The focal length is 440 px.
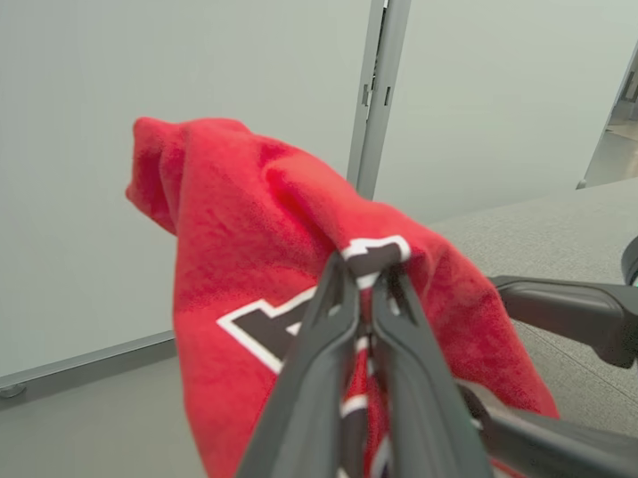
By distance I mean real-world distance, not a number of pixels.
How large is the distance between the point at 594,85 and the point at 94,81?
1.249 metres

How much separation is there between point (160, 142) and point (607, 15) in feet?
4.383

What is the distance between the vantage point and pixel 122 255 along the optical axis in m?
0.649

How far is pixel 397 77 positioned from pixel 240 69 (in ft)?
1.006

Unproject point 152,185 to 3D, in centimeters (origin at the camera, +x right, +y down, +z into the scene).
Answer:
(-4.3, -1.4, 11.7)

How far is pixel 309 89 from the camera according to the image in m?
0.698

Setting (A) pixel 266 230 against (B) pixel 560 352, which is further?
(B) pixel 560 352

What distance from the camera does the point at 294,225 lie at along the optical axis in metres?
0.101

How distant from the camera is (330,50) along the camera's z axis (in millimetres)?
688

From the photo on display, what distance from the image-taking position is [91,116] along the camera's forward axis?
21.53 inches

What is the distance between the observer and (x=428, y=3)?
746 mm

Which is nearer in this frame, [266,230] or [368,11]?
[266,230]

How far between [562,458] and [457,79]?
2.918ft

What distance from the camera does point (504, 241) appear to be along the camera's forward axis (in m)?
0.583

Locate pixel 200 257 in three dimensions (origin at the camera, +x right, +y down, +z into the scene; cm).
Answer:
(-2.7, 0.4, 10.2)

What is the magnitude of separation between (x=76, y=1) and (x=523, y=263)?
1.964ft

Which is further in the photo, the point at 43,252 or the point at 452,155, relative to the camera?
the point at 452,155

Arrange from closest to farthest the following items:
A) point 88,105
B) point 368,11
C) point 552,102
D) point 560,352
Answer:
point 560,352 < point 88,105 < point 368,11 < point 552,102

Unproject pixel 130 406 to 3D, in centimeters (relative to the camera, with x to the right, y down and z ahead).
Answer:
(-29.4, 26.4, 70.1)

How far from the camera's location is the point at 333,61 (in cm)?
70.0

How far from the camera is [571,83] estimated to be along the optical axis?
1091 mm

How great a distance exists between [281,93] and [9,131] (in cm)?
35.2

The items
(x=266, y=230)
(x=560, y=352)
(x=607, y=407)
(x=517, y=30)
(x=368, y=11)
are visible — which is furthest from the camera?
(x=517, y=30)
